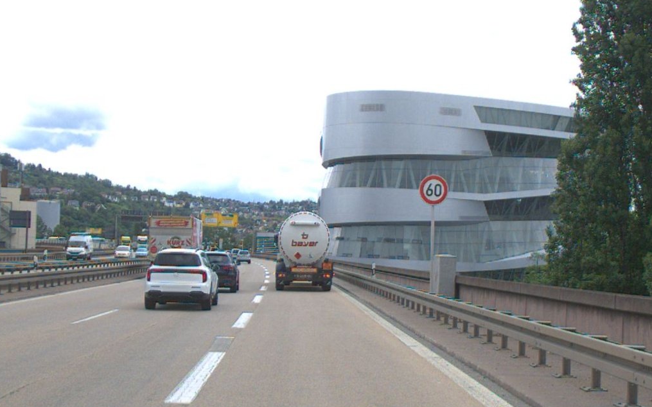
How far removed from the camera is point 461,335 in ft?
67.6

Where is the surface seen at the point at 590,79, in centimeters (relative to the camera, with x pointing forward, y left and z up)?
(4764, -1207, 536)

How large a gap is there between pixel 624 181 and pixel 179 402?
37.7m

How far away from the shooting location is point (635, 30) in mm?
46316

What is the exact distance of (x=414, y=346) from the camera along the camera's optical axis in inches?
740

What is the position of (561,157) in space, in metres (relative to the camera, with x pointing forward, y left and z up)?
(48.67, -11.02, 2.04)

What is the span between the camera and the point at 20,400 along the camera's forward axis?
36.0 ft

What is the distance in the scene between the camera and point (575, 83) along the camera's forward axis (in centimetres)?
4928

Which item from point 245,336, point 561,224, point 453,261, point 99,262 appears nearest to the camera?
point 245,336

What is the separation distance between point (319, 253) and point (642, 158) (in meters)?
14.9

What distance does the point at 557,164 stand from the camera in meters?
48.9

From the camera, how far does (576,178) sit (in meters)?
49.3

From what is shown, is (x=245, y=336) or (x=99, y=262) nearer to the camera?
(x=245, y=336)

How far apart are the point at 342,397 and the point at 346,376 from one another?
7.05 feet

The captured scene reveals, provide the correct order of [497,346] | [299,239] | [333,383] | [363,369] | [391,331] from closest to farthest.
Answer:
[333,383]
[363,369]
[497,346]
[391,331]
[299,239]

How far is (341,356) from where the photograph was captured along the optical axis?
1653cm

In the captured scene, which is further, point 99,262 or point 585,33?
point 99,262

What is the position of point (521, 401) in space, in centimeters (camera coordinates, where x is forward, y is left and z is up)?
(1144, -217, -210)

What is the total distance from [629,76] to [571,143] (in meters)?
4.96

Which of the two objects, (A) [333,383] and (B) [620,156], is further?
(B) [620,156]

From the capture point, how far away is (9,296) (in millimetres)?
34177

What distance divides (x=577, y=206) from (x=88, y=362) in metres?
37.8

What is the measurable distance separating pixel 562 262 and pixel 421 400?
3699cm
